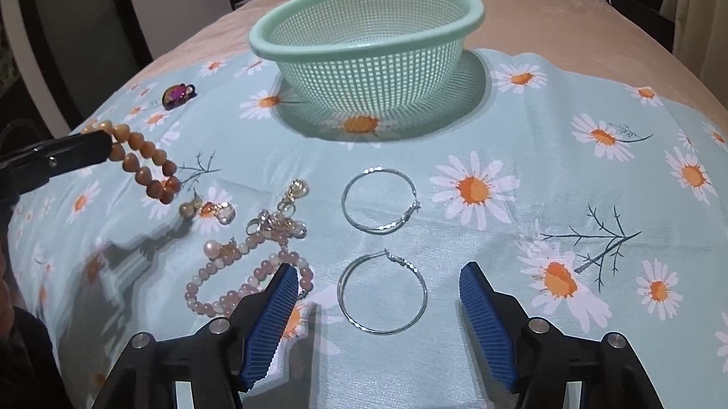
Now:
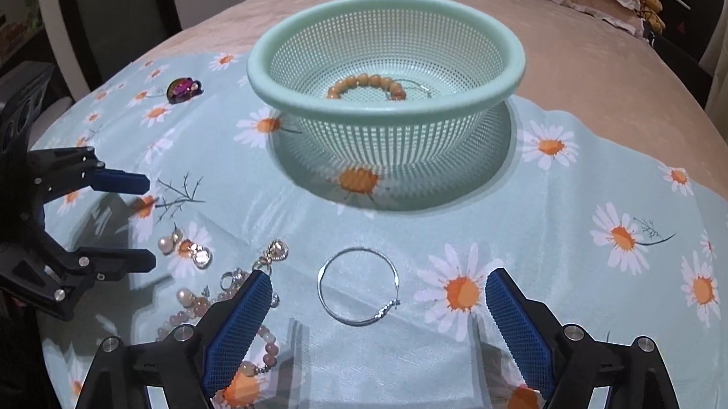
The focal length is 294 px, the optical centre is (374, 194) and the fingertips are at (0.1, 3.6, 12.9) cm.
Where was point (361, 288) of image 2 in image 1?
[382, 201]
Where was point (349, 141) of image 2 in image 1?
[347, 87]
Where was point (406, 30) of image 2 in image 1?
[378, 9]
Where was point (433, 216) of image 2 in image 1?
[432, 138]
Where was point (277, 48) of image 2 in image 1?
[269, 32]
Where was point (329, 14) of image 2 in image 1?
[311, 3]
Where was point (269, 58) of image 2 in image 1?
[266, 35]
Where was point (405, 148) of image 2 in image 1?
[396, 88]
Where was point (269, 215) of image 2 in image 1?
[286, 164]
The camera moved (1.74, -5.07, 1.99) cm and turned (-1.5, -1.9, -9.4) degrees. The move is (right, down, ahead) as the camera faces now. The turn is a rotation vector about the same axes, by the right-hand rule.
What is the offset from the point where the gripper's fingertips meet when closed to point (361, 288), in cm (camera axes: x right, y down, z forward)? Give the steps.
In image 1: (382, 201)
Lens distortion: small
With the camera's turn undone = (382, 201) rotated by (1.5, 1.9, 9.4) degrees = (391, 195)
Disparity in y = 195 − 288 = -93 px
Pixels from centre = 195 − 194 = 1 px
Depth = (focal length × move down − pixels from centre × move ahead) / disparity = (294 × (-5.07) − 1 × 1.99) / (-93) = (-1490.58 − 1.99) / (-93) = -1492.57 / (-93) = 16.0 cm
Right of the camera ≈ -0.7 cm
Down from the camera ≈ 5.3 cm
Offset = (right, down, depth) − fingertips = (-0.7, 5.3, 16.0) − (0.1, 3.6, 12.9) = (-0.8, 1.7, 3.1) cm
Between the fingers? no
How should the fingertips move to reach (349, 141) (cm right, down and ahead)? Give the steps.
In image 1: (347, 87)
Lens distortion: too large to triangulate
Estimated depth ≈ 17.4 cm
Right of the camera = (x − centre x) × depth / focal length = (349 − 374) × 17.4 / 294 = -1.5 cm
Down from the camera = (y − centre y) × depth / focal length = (141 − 194) × 17.4 / 294 = -3.1 cm
Offset = (right, down, depth) − fingertips = (-1.5, -3.1, 17.4) − (0.1, 3.6, 12.9) = (-1.6, -6.7, 4.5) cm
Between the fingers? no
